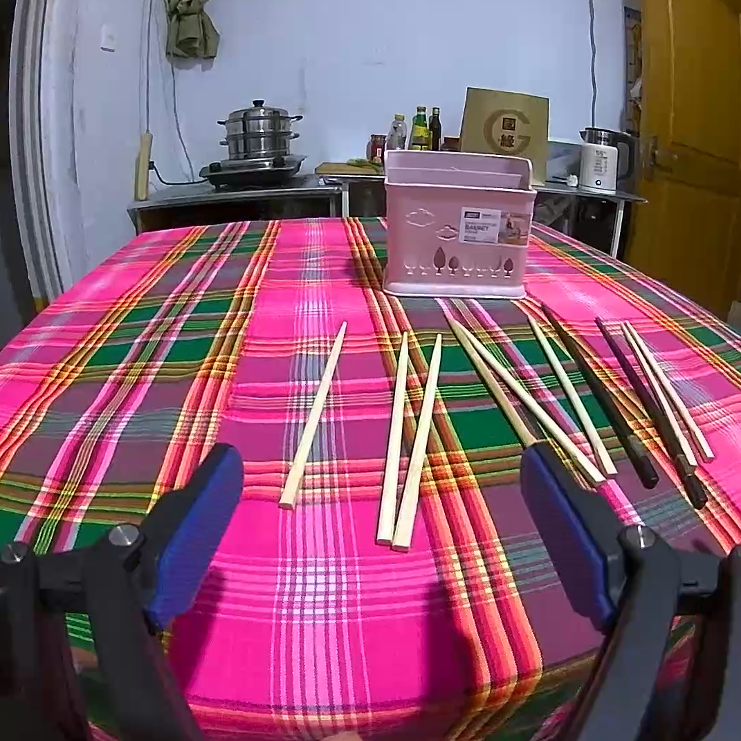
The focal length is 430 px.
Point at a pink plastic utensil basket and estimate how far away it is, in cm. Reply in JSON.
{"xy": [457, 221], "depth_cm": 37.8}
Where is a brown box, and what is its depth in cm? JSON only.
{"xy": [503, 124], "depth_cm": 119.1}
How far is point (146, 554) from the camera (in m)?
0.064
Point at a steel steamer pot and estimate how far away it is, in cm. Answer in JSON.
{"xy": [259, 131], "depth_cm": 129.2}
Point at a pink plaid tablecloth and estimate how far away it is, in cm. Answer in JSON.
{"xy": [109, 384], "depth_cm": 25.9}
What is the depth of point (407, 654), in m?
0.117
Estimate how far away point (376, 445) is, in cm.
22.0
